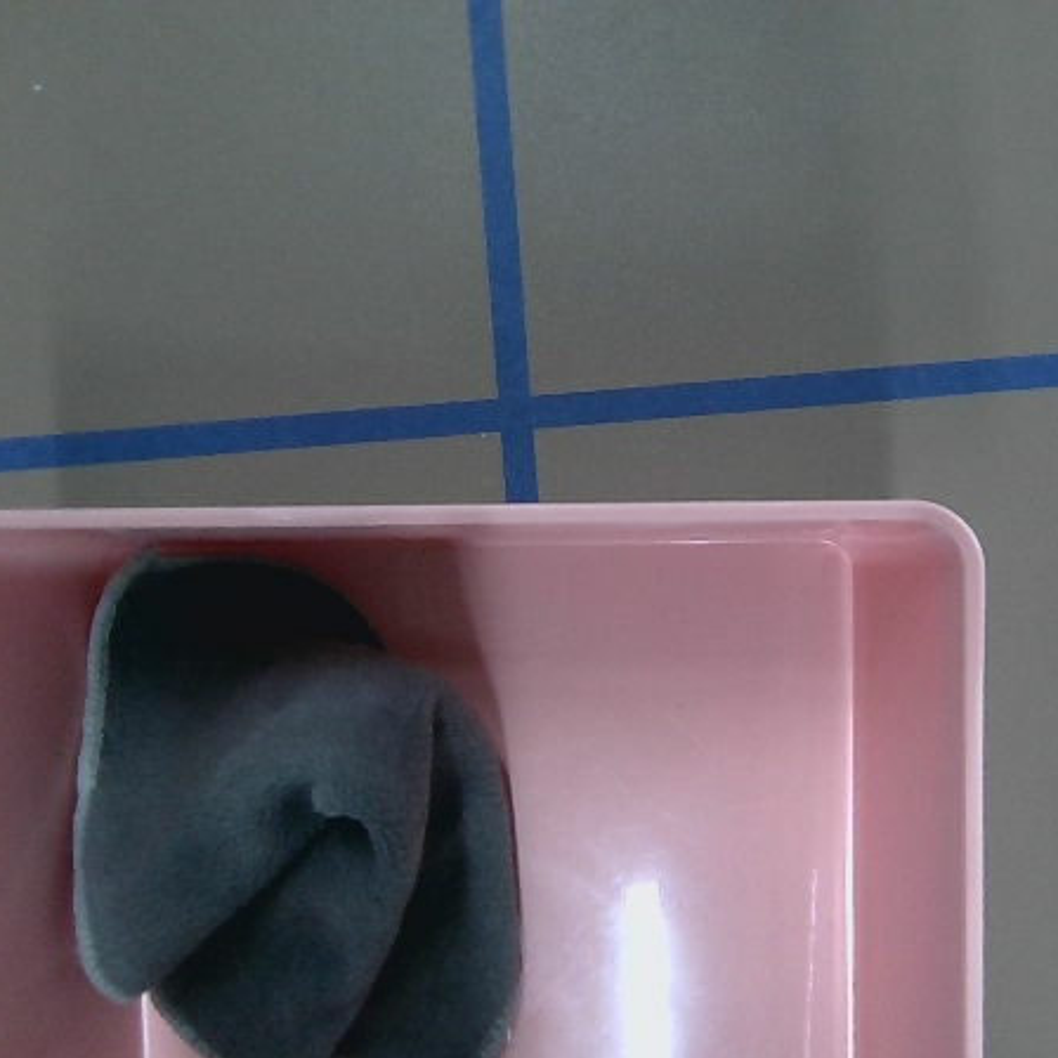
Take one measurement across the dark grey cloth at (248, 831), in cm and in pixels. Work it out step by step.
Actual span ≈ 12.4 cm
Edge pixels: (76, 813), (515, 861)
Apparent span = √((515 − 76)² + (861 − 813)²) = 442 px
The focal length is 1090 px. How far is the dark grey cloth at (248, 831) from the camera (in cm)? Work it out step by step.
Distance = focal length × actual span ÷ apparent span = 1090 × 12.4 ÷ 442 = 30.6 cm
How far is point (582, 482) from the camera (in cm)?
33.1
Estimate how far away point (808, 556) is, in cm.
32.7
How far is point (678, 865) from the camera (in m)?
0.334
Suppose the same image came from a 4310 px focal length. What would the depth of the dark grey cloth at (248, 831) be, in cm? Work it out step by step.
Distance = focal length × actual span ÷ apparent span = 4310 × 12.4 ÷ 442 = 120.9 cm
